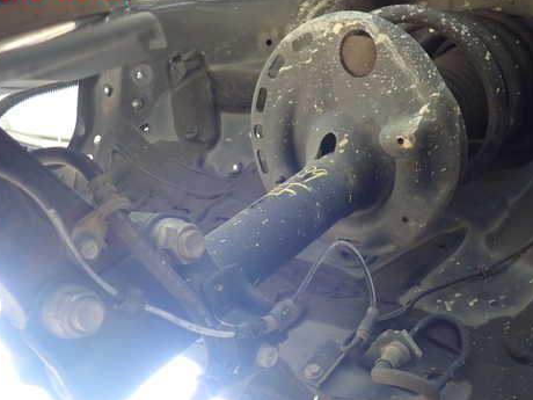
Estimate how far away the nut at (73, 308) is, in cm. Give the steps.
Edge pixels: (40, 311), (106, 311)
True size ≈ 3.5 cm
Size in the image = 106 - 40 = 66 px
Focal length ≈ 600 px
Depth = focal length × true size / size in the image = 600 × 3.5 / 66 = 31.8 cm
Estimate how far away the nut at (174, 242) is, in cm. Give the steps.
Edge pixels: (152, 222), (203, 254)
True size ≈ 3.7 cm
Size in the image = √((203 - 152)² + (254 - 222)²) = 60 px
Depth = focal length × true size / size in the image = 600 × 3.7 / 60 = 37.0 cm
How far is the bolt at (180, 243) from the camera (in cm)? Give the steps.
Edge pixels: (153, 222), (203, 253)
True size ≈ 3.6 cm
Size in the image = √((203 - 153)² + (253 - 222)²) = 59 px
Depth = focal length × true size / size in the image = 600 × 3.6 / 59 = 36.6 cm
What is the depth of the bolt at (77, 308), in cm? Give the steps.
Edge pixels: (39, 312), (106, 312)
True size ≈ 3.5 cm
Size in the image = 106 - 39 = 67 px
Depth = focal length × true size / size in the image = 600 × 3.5 / 67 = 31.3 cm
